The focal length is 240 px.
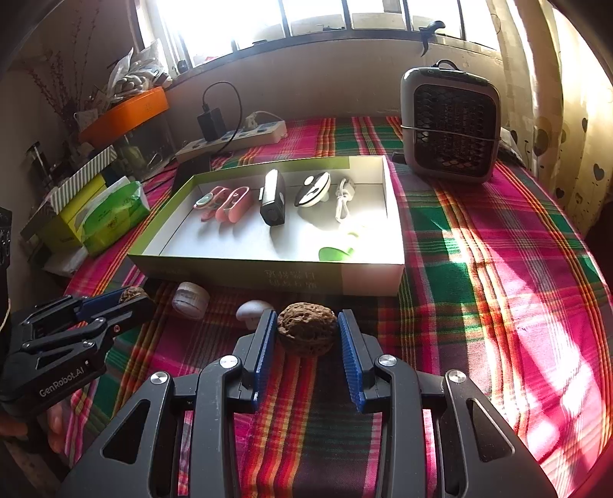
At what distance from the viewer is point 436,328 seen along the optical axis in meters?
0.130

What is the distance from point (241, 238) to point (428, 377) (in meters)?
0.196

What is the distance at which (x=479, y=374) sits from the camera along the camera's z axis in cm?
10.2

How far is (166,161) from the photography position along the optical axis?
52.4cm

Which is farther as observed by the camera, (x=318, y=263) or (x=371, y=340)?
(x=318, y=263)

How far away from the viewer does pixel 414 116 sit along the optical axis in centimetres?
19.7

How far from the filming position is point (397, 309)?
5.77 inches

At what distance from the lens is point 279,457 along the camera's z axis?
9.5 centimetres

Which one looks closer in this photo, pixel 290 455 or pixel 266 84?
pixel 290 455

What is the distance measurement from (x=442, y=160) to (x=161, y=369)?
335mm

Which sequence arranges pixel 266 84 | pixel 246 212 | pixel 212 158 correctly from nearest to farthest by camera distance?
pixel 246 212
pixel 212 158
pixel 266 84

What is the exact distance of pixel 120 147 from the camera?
0.407m

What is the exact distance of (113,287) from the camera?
0.712ft

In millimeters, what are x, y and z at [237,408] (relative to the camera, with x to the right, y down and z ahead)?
(-22, 50, 64)

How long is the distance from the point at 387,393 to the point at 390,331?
0.255 ft

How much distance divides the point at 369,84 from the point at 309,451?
61.1 cm

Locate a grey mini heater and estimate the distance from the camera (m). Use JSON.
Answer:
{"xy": [450, 122], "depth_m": 0.181}

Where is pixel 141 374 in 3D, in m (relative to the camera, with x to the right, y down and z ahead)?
(-0.132, 0.095, 0.139)
